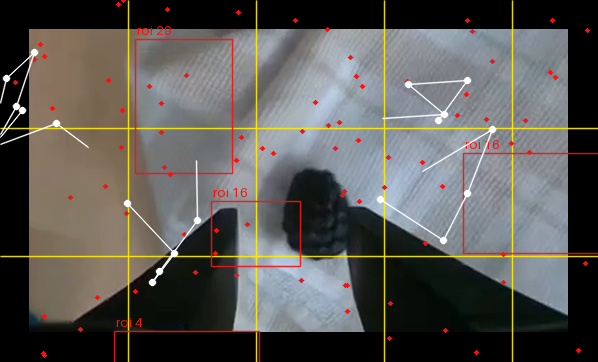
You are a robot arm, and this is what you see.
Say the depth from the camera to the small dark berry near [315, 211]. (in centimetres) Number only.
15
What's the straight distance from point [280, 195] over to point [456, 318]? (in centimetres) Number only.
10
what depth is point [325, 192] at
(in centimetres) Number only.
15
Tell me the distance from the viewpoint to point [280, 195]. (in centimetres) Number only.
16
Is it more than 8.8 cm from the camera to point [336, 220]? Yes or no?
Yes.
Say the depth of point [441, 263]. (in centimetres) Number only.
8
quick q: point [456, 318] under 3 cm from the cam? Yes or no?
No.
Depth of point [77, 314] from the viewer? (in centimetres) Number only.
18
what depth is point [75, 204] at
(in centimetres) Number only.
18
